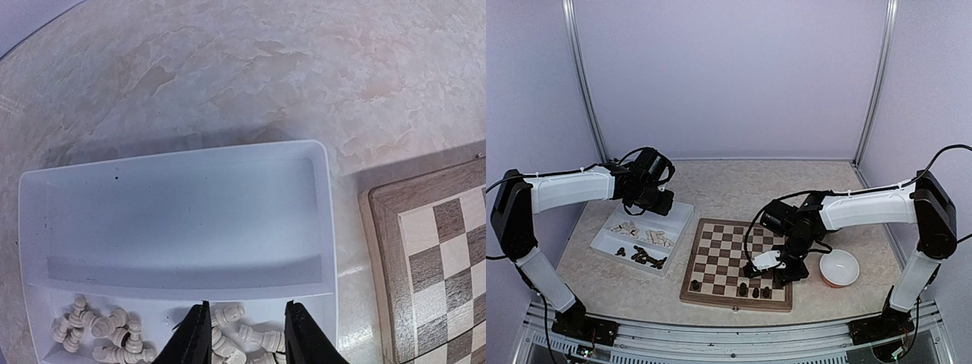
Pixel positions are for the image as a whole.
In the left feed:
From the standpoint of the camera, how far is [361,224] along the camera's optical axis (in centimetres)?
19.6

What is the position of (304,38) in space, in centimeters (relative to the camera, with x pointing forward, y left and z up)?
(22.6, -5.8, 13.7)

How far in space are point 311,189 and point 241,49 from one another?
5.59 inches

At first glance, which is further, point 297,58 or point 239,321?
point 297,58

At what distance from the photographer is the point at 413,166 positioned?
0.654 feet

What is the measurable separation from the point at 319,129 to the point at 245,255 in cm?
11.7

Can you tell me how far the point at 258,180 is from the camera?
207 millimetres

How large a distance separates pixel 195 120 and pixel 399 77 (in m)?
0.195

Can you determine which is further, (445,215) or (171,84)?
(171,84)

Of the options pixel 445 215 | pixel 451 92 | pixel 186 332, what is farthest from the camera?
pixel 451 92

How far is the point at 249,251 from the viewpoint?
199 mm

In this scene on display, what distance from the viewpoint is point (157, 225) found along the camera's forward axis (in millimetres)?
208

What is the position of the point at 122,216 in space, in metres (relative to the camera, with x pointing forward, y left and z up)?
(0.212, 0.104, -0.029)

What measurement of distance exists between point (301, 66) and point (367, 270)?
0.599 feet

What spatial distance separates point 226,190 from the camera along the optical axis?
0.680ft

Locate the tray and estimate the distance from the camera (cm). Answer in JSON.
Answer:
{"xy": [190, 212], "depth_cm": 20.7}

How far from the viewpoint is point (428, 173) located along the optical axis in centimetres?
17.5

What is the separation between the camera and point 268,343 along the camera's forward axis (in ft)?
0.575
